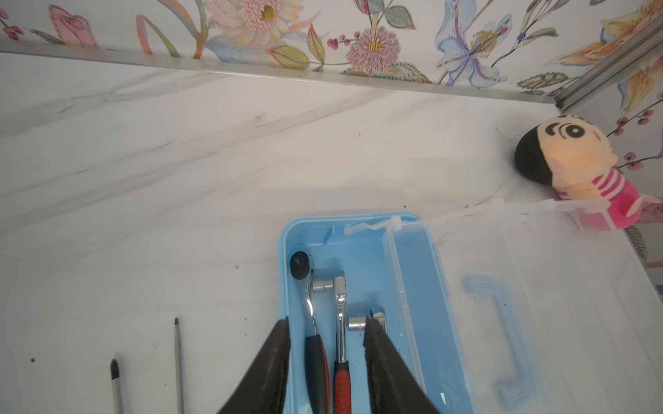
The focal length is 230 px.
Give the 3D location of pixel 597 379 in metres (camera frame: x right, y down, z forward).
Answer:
(0.336, 0.208, 0.289)

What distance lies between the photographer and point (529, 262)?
0.335m

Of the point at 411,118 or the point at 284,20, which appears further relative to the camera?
the point at 411,118

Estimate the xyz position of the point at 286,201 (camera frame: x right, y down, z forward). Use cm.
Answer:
(-5.4, 0.0, 30.4)

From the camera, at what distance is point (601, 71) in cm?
45.7

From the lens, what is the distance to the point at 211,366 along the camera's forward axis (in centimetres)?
22.8

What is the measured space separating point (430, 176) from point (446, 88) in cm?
22.1

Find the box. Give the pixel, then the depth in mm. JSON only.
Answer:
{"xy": [323, 223], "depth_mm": 231}

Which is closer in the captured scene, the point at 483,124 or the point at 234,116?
the point at 234,116

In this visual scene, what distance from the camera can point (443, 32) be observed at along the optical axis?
38.1cm

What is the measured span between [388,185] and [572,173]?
0.835 ft

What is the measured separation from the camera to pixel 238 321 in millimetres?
246

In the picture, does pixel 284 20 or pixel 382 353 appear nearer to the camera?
pixel 382 353

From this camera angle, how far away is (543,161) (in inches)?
13.25

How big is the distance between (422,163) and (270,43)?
0.995 ft

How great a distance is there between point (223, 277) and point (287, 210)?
10.2 centimetres

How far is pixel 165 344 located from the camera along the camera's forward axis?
0.748ft

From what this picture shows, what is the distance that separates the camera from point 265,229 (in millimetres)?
286
